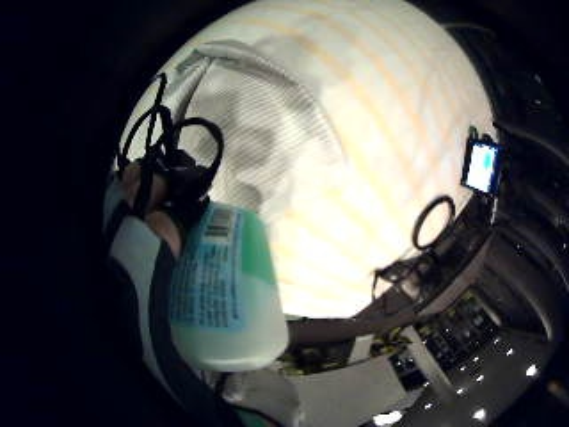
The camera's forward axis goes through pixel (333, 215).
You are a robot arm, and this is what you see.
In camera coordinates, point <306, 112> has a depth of 0.132 m.
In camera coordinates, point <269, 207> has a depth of 0.192 m.
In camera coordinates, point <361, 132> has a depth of 0.179 m.
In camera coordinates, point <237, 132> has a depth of 0.129 m.
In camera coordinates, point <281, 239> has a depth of 0.222 m.
